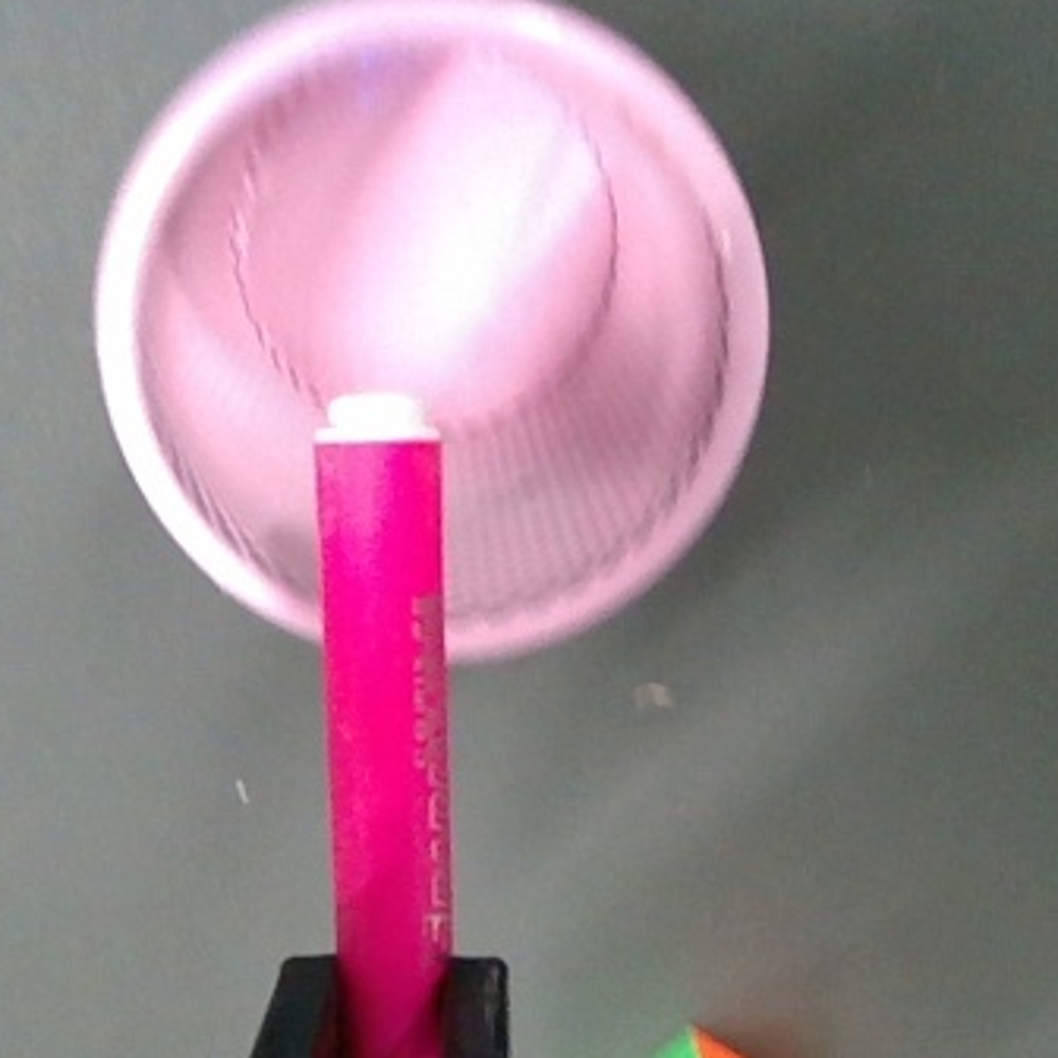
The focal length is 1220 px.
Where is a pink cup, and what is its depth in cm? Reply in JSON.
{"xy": [439, 196], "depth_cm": 23.6}
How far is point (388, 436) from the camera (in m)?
0.136
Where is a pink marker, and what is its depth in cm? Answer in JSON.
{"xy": [376, 451], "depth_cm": 13.6}
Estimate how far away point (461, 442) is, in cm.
25.1
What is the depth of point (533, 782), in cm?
30.6
